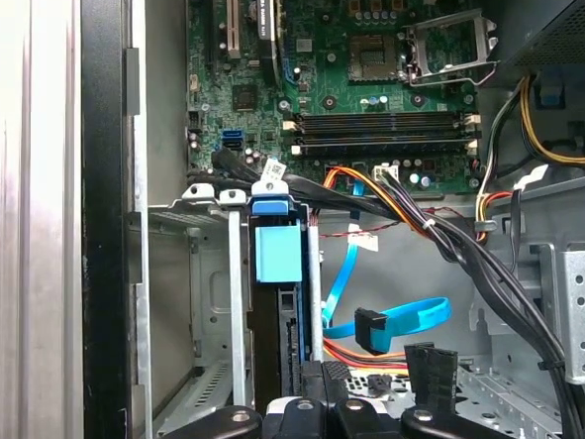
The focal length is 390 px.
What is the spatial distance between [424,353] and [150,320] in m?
0.163

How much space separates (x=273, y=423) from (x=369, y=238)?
19.4 cm

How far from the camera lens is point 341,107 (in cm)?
33.9

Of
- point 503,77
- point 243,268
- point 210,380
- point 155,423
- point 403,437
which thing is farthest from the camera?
point 503,77

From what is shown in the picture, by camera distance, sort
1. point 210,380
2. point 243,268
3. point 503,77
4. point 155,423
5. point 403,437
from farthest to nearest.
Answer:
point 503,77 > point 210,380 > point 155,423 > point 243,268 > point 403,437

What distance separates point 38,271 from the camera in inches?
13.75

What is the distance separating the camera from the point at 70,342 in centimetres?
34.4

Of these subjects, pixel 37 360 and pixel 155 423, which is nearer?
pixel 155 423

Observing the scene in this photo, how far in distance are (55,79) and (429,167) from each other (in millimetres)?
344

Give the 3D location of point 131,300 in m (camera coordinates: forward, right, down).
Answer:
(0.176, -0.072, 0.036)

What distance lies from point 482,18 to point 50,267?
1.390 feet

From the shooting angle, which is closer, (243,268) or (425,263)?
(243,268)

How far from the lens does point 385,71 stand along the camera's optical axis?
33.8cm

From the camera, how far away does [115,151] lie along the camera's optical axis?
17.5 cm

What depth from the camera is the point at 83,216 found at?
0.173m

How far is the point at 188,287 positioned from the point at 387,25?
28.5cm

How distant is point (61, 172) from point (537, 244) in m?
0.389

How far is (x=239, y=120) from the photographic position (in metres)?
0.339

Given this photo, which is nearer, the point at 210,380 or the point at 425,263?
the point at 210,380

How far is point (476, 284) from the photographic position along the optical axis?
233mm

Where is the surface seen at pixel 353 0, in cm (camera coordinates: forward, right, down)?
(33.8, 5.3, -18.8)

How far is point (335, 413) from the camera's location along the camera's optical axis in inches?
4.56

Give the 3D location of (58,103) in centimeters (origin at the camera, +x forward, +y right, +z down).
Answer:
(36.2, -21.4, -10.6)
